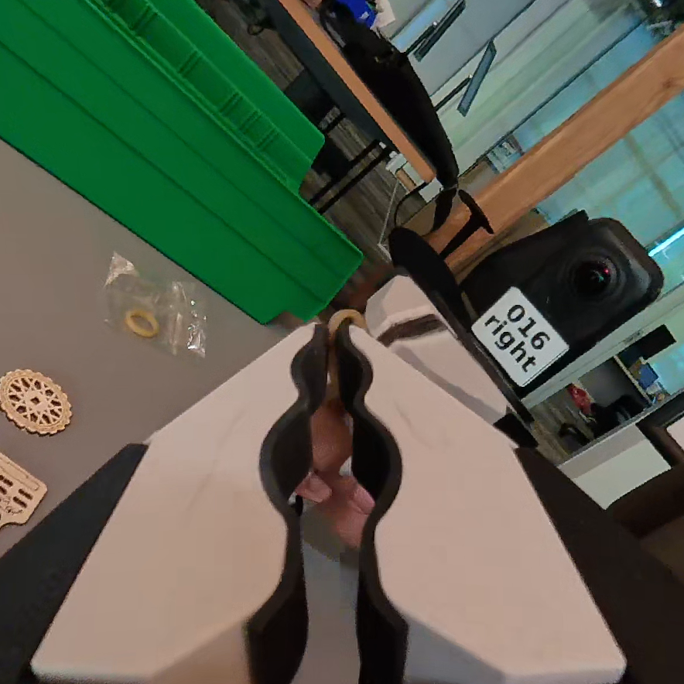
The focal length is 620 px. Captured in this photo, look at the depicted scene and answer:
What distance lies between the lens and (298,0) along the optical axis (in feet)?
4.92

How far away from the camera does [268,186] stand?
416 mm

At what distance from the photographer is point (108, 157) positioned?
396mm

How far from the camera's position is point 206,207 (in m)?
0.42

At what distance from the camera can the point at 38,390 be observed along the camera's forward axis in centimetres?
28.1

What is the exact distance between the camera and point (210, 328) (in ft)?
1.42

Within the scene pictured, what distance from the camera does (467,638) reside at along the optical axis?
65 mm

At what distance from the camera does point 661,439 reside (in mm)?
760
